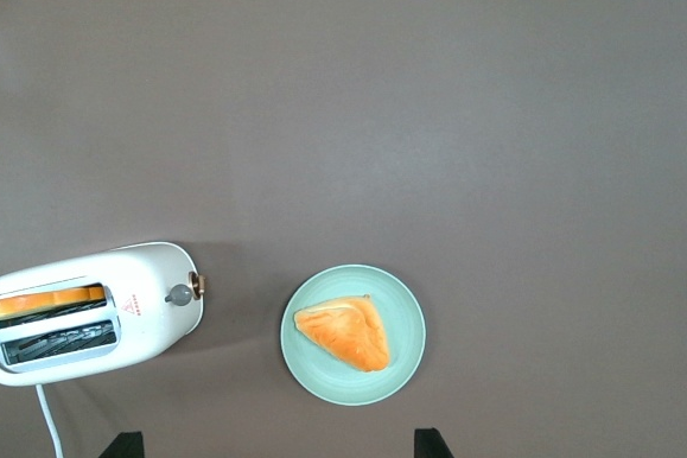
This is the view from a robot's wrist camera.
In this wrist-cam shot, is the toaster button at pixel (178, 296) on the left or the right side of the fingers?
Left

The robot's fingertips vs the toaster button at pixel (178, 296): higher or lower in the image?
Lower

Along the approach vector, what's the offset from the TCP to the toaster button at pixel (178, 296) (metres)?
0.347 m

